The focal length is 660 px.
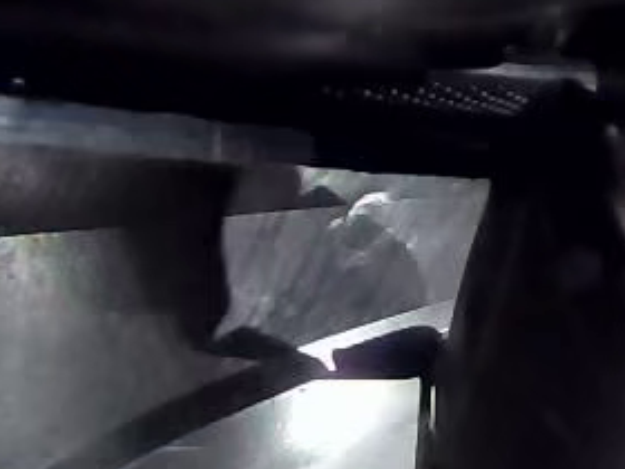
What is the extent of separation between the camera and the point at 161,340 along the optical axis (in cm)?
8.5

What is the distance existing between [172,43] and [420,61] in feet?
0.071

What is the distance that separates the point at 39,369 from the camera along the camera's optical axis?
7.9cm

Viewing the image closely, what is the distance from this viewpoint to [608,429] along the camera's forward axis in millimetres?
51

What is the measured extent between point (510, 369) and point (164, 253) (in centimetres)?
4.1

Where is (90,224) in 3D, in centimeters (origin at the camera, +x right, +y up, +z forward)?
(-2.4, 0.1, 7.3)

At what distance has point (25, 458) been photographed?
0.279 ft

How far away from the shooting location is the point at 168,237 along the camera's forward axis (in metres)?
0.077

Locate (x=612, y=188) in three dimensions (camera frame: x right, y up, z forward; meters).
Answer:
(0.022, 0.003, 0.048)

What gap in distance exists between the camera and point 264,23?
54 millimetres

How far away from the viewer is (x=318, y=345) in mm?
99

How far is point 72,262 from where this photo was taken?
7.5 centimetres

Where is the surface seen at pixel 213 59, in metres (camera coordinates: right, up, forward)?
(-0.009, 0.016, 0.060)

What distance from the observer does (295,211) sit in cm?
8.1
